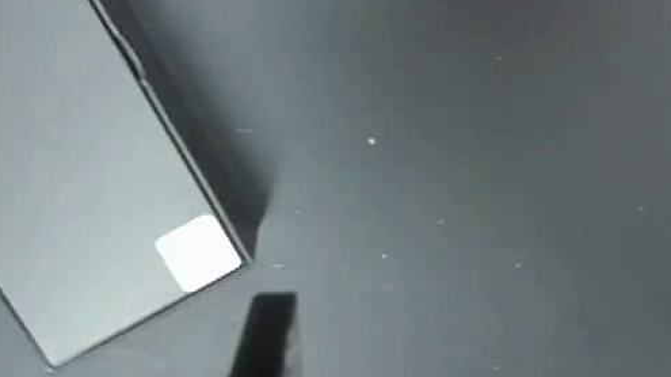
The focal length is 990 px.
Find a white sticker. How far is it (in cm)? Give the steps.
Pixel: (198, 254)
Edges: (168, 270), (227, 236)
Span in the image = sqrt((227 - 168)^2 + (270 - 236)^2) = 68 px
True span ≈ 2.9 cm
Depth = focal length * true span / span in the image = 990 * 2.9 / 68 = 42.2 cm
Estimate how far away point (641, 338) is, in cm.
53.6
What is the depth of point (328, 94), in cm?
49.3
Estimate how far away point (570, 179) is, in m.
0.514
